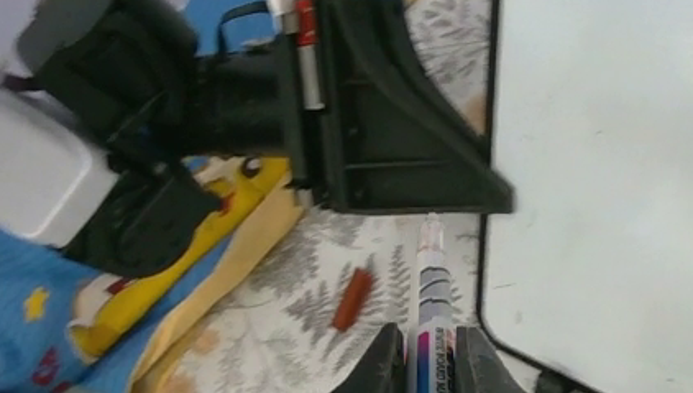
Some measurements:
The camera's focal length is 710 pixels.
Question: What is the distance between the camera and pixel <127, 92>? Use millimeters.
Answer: 350 millimeters.

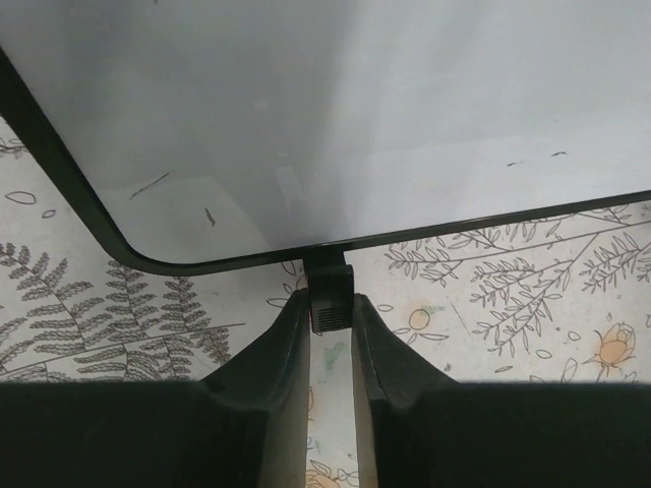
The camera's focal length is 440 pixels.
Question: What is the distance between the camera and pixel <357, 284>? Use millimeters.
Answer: 162 millimeters.

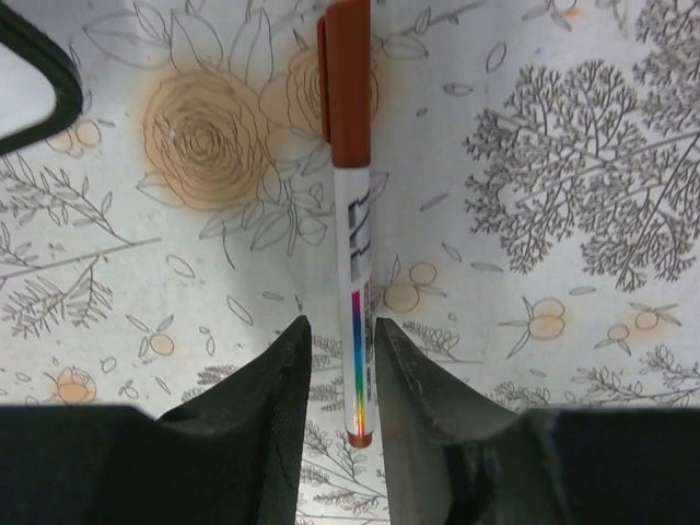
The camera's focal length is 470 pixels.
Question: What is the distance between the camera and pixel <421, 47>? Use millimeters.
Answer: 126 millimeters.

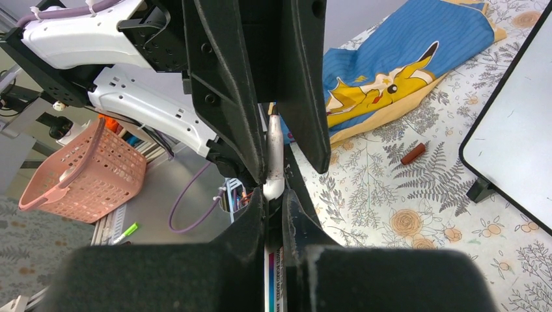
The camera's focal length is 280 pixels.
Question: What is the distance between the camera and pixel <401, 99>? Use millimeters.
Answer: 480 millimeters.

